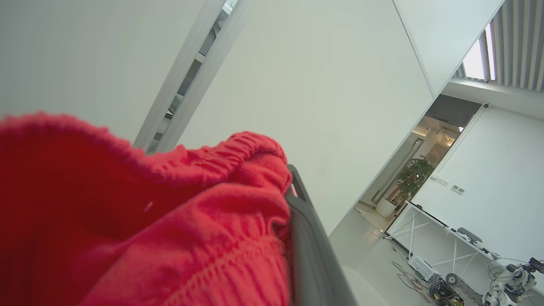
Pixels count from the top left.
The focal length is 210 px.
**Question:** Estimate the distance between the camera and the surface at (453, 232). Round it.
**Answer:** The estimated depth of the surface at (453, 232) from the camera is 264 centimetres.

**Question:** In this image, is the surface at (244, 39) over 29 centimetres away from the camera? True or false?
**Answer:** true

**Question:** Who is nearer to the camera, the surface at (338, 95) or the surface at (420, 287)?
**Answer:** Comparing the surface at (338, 95) and the surface at (420, 287), the smaller distance from the camera belongs to the surface at (338, 95).

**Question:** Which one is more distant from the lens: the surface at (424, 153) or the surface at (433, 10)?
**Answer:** Comparing the surface at (424, 153) with the surface at (433, 10), the object at greater depth is the surface at (424, 153).

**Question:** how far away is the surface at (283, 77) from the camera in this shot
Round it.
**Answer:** The surface at (283, 77) is at a depth of 59 centimetres.

